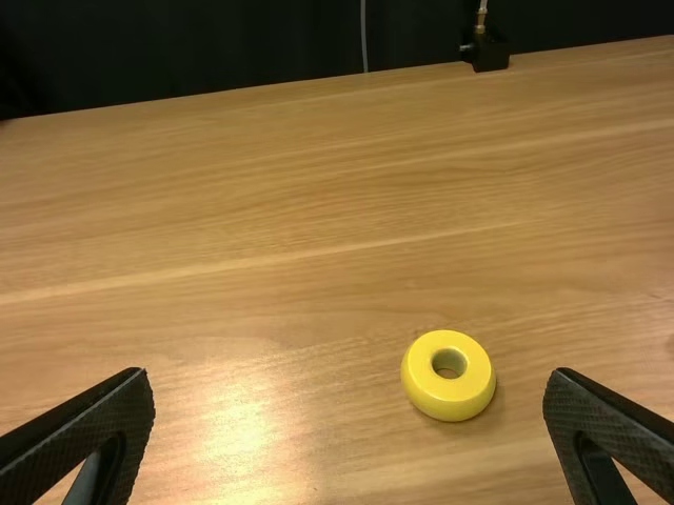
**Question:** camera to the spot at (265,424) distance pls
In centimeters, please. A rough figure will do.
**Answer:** 22 cm

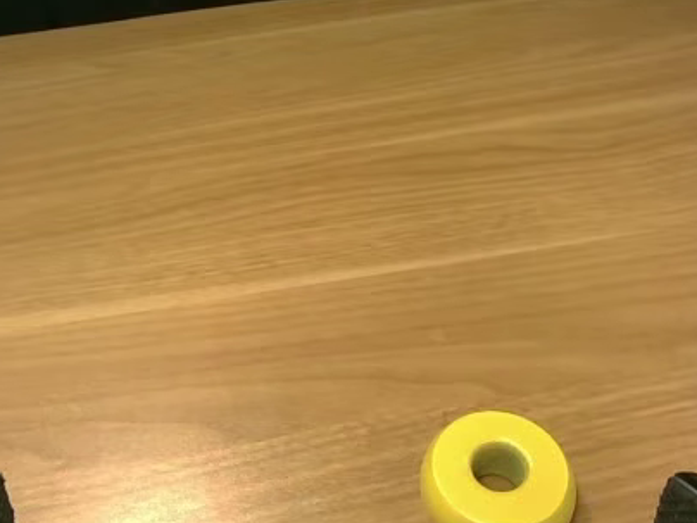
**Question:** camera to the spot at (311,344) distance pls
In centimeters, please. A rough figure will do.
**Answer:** 28 cm

